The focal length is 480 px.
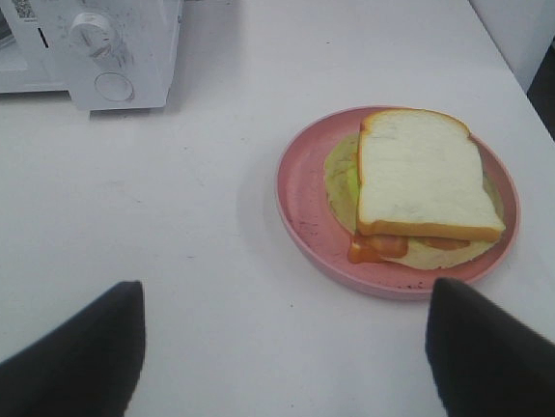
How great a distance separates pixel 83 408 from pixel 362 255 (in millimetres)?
323

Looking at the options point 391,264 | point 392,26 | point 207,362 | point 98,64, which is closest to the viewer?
point 207,362

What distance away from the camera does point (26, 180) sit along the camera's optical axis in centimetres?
47.4

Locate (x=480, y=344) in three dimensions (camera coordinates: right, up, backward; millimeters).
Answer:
(39, -26, -95)

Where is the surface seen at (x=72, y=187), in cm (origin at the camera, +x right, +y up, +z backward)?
(-19.5, 2.0, -46.6)

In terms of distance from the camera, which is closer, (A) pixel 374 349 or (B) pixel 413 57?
(A) pixel 374 349

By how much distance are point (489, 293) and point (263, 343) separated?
0.604 ft

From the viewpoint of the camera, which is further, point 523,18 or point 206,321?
point 523,18

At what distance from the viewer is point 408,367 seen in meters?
0.352

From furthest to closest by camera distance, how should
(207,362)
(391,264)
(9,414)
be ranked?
1. (391,264)
2. (207,362)
3. (9,414)

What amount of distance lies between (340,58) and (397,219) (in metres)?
0.296

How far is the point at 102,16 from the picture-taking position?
1.396ft

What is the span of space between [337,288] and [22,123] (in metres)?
0.382

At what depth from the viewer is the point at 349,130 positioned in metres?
0.484

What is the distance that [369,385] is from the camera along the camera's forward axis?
1.132 ft

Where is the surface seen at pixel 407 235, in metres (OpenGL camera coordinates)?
(0.102, -0.021, -0.378)

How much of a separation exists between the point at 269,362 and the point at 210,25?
46.6cm

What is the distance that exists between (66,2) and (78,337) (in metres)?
0.410

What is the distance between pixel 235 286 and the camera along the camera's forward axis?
1.300ft

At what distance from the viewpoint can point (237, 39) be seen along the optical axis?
620 mm

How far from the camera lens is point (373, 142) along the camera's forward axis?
16.56 inches

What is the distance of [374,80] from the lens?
56.4 centimetres

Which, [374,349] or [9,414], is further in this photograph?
[374,349]
